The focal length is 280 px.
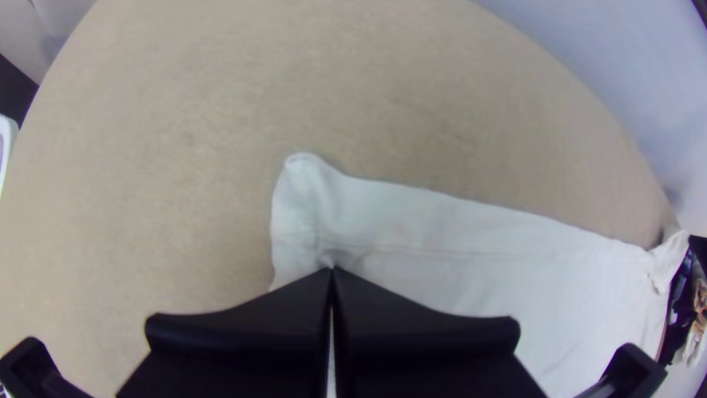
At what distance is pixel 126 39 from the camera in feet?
0.377

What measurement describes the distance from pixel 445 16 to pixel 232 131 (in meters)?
0.167

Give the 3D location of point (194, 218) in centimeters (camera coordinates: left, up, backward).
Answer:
(7.2, -0.9, -11.1)

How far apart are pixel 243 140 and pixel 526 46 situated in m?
0.237

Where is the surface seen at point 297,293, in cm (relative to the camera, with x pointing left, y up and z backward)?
(1.6, -2.7, -7.4)

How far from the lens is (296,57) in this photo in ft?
0.437

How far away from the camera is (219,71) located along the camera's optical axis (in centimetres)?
12.4

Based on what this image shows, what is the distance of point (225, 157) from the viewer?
11.8 centimetres

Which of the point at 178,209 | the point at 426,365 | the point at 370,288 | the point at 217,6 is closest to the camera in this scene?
the point at 426,365

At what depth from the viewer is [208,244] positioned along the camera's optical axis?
110 mm

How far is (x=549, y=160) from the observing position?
0.159 m

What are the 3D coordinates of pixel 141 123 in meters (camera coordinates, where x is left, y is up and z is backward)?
(0.112, 0.041, -0.111)

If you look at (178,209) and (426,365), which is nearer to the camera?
(426,365)

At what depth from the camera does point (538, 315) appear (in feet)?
0.454

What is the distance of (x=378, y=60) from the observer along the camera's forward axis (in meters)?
0.142

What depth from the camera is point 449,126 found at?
14.4 centimetres

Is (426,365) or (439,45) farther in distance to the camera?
(439,45)

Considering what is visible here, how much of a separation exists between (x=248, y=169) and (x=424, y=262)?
94mm

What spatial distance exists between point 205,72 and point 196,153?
0.048 m

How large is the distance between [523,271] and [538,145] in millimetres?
86

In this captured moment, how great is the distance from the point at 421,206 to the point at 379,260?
1.31 inches

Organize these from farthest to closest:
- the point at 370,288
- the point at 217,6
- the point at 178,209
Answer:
the point at 217,6
the point at 178,209
the point at 370,288

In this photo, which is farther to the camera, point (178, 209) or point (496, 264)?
point (496, 264)
